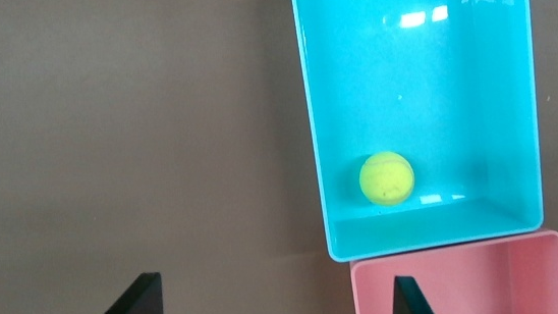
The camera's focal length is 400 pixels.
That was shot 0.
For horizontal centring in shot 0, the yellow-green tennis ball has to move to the left.
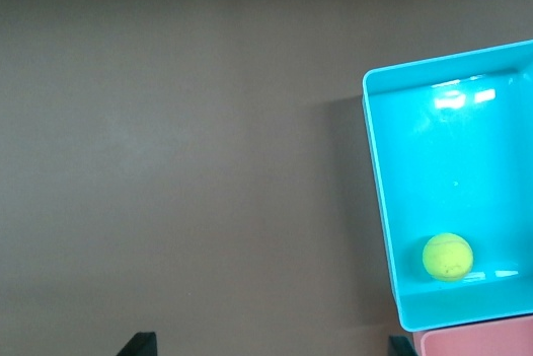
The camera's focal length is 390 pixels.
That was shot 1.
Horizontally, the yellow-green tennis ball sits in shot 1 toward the right.
